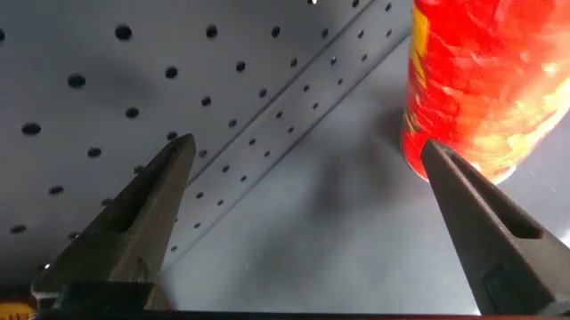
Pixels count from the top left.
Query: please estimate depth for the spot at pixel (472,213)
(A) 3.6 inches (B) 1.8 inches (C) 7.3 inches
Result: (A) 3.6 inches
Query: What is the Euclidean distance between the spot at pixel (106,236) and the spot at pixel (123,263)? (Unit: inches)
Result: 0.4 inches
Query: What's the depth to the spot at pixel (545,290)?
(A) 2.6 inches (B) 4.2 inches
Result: (A) 2.6 inches
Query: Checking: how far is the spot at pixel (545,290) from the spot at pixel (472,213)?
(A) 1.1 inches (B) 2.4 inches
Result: (A) 1.1 inches
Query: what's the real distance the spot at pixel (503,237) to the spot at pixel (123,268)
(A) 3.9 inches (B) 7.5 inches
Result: (A) 3.9 inches
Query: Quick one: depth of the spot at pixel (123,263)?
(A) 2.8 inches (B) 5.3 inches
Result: (A) 2.8 inches
